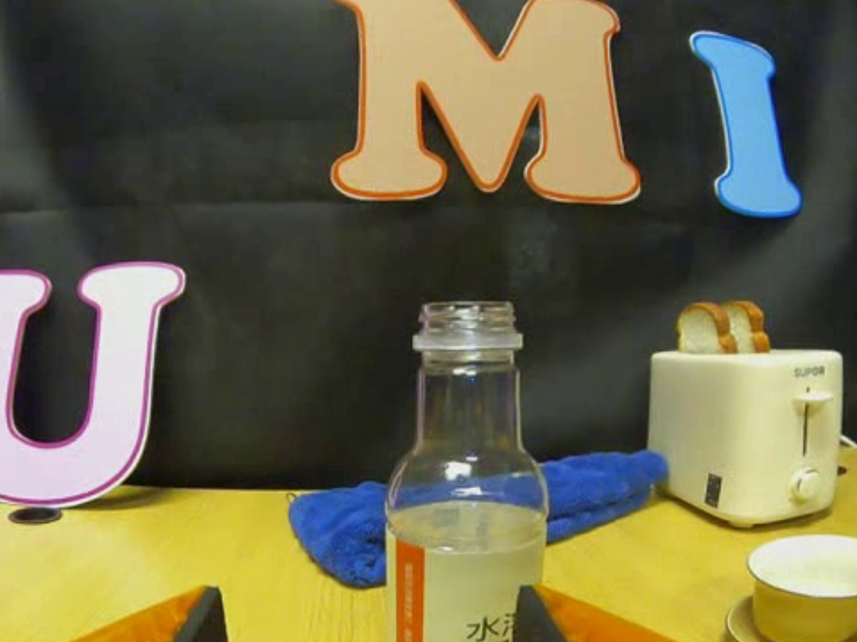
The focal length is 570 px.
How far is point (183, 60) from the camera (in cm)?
52.8
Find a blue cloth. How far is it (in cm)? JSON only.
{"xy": [601, 485], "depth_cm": 45.0}
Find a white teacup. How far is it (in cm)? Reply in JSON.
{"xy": [825, 580], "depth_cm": 18.9}
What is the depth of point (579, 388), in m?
0.592
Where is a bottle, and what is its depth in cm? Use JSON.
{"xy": [467, 503], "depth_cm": 17.3}
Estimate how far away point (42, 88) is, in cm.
52.2
